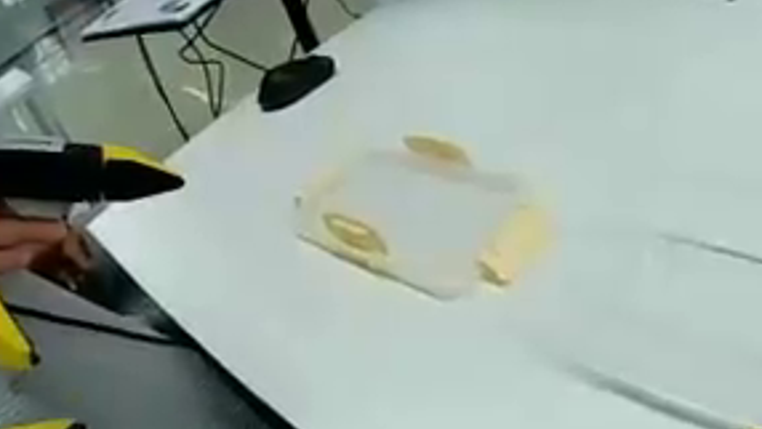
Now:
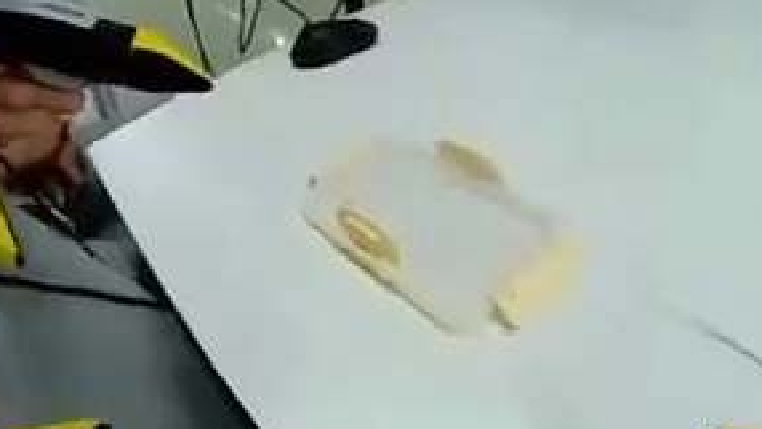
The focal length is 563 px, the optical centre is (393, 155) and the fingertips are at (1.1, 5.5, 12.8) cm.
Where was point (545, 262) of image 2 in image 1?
[522, 220]
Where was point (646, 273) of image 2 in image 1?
[617, 207]
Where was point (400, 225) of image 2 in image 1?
[383, 219]
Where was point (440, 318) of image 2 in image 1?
[434, 289]
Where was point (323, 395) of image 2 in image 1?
[340, 380]
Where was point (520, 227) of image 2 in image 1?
[495, 197]
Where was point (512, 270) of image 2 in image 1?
[494, 234]
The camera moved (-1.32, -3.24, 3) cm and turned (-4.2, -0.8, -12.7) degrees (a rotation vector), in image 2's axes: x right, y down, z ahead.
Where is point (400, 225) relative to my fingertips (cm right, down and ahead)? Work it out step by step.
In image 1: (383, 219)
Lens distortion: small
Corrected for the turn = (383, 219) rotated by (4.2, 0.8, 12.7) degrees = (382, 175)
Shift in y = 175 - 225 = -50 px
Pixels from centre = 175 - 155 = 20 px
Depth = (focal length * move down - pixels from centre * move ahead) / shift = (563 * (-3.24) - 20 * 3) / (-50) = (-1824.12 - 60) / (-50) = -1884.12 / (-50) = 37.7 cm
Right of the camera = (x - centre x) * depth / focal length = (400 - 393) * 37.7 / 563 = 0.5 cm
Down from the camera = (y - centre y) * depth / focal length = (225 - 155) * 37.7 / 563 = 4.7 cm
Offset = (right, down, depth) - fingertips = (0.5, 4.7, 37.7) - (1.1, 5.5, 12.8) = (-0.6, -0.8, 24.9) cm
Would the fingertips close on that exact spot? no
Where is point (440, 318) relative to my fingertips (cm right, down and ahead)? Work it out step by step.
In image 1: (434, 289)
Lens distortion: small
Corrected for the turn = (434, 289) rotated by (4.2, 0.8, 12.7) degrees = (416, 253)
Shift in y = 253 - 318 = -65 px
Pixels from centre = 253 - 155 = 98 px
Depth = (focal length * move down - pixels from centre * move ahead) / shift = (563 * (-3.24) - 98 * 3) / (-65) = (-1824.12 - 294) / (-65) = -2118.12 / (-65) = 32.6 cm
Right of the camera ≈ 2.8 cm
Down from the camera ≈ 9.7 cm
Offset = (right, down, depth) - fingertips = (2.8, 9.7, 32.6) - (1.1, 5.5, 12.8) = (1.7, 4.2, 19.8) cm
Would the fingertips close on that exact spot? no
